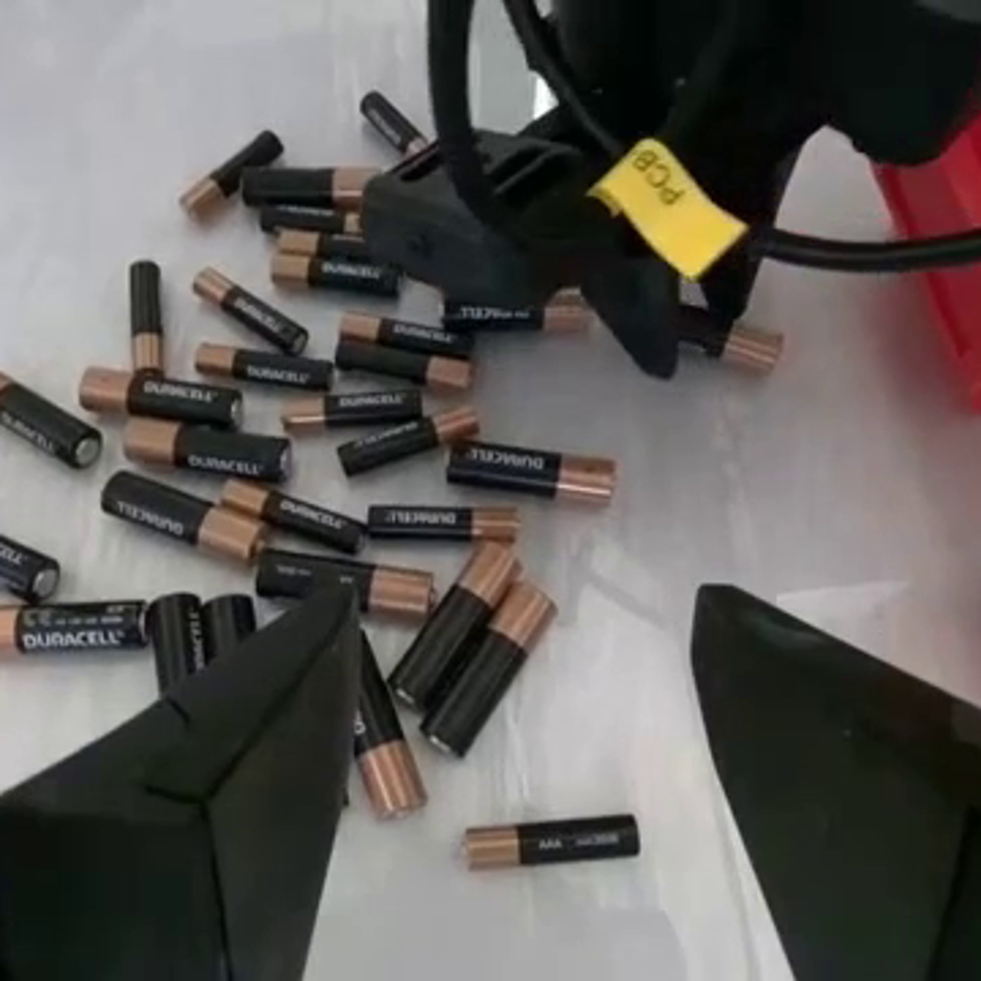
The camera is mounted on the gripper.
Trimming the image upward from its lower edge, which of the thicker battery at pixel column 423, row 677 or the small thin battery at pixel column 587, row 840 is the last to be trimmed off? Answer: the thicker battery
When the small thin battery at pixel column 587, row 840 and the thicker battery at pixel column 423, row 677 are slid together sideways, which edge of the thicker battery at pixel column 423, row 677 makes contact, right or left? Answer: right
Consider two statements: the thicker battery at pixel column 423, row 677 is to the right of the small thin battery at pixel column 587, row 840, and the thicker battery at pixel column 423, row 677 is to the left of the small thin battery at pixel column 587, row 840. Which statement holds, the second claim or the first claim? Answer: the second claim
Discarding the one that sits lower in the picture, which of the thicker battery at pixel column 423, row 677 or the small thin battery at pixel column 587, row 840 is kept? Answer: the thicker battery
